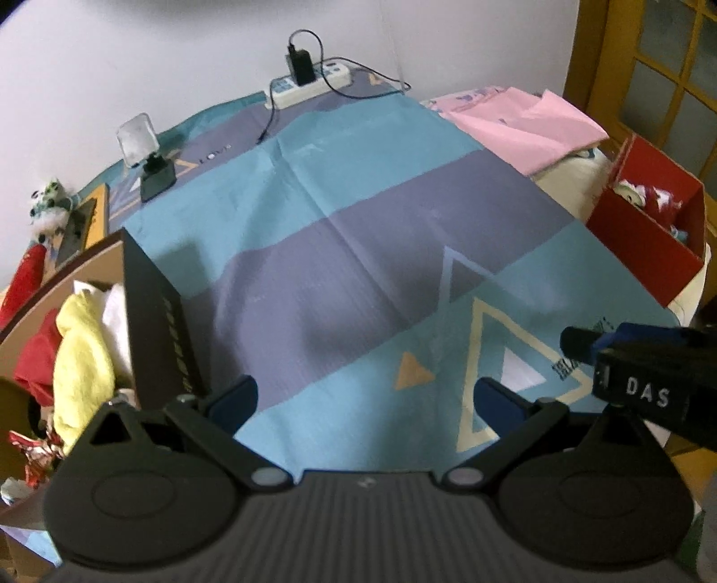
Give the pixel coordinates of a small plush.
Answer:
(47,208)

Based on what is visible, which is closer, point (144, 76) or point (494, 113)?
point (144, 76)

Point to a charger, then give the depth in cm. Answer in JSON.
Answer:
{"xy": [302, 68], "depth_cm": 47.3}

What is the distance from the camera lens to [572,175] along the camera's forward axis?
20.47 inches

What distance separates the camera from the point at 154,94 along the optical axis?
43.2 centimetres

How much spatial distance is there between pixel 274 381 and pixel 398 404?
0.337 ft

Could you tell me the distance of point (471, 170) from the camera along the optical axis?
37.8cm

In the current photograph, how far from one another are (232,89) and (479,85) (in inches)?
26.63

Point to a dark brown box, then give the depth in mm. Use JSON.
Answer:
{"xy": [157, 323], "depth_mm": 230}

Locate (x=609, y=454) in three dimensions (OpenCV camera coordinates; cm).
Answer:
(5.4, 3.5, 5.4)

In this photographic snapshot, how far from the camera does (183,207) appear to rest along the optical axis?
0.406m

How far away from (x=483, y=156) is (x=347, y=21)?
43.3 centimetres

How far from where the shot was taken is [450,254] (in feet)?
1.029

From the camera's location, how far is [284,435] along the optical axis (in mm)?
239

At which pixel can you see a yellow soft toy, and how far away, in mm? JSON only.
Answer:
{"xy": [82, 354], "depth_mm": 201}

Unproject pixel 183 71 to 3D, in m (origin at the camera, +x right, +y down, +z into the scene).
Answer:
(-0.332, -0.409, 0.431)

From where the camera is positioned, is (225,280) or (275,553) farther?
(225,280)

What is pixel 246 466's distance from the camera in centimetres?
5.9

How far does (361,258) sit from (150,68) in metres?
0.529

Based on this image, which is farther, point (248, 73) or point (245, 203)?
point (248, 73)

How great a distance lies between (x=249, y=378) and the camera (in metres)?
0.127
